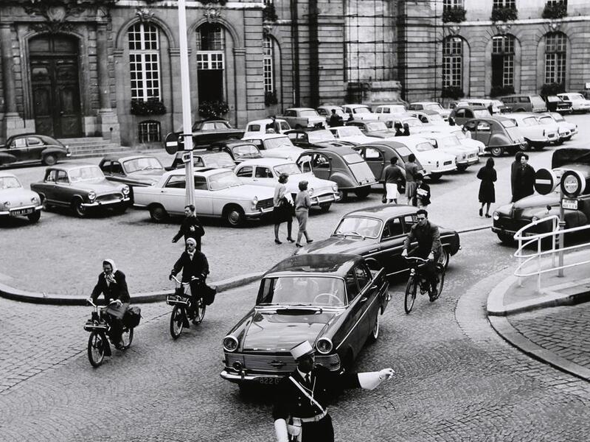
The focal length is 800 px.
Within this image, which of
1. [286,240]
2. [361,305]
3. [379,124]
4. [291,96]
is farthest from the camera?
[291,96]

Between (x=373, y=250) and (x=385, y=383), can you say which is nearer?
(x=385, y=383)

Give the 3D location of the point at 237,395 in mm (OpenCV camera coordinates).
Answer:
(-699, 2132, 9823)

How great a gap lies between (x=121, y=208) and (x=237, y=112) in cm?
2047

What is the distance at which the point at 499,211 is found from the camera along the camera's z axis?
690 inches

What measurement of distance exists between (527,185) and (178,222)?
9206 millimetres

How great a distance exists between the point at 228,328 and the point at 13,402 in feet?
11.8

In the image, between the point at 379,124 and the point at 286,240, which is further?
the point at 379,124

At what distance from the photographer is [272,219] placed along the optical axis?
21.7 meters

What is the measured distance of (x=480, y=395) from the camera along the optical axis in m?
9.41

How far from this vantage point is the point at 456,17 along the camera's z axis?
58.9m

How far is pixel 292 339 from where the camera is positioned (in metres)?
9.68

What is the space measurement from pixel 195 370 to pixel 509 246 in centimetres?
923

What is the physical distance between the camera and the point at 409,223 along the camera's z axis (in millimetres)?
15166

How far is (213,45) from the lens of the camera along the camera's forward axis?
4251 centimetres

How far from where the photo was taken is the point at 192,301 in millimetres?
12594

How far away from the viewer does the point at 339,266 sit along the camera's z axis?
11266 mm

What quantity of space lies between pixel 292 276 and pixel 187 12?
1279 inches

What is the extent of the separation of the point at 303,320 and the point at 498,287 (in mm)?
5034

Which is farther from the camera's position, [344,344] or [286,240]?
[286,240]

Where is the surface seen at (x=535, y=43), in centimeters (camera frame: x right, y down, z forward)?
(1759, -1305, 5935)

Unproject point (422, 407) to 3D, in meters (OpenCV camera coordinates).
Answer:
(1.44, 2.11, 9.13)

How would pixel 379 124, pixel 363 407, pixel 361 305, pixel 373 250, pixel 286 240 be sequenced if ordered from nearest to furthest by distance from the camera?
pixel 363 407 → pixel 361 305 → pixel 373 250 → pixel 286 240 → pixel 379 124
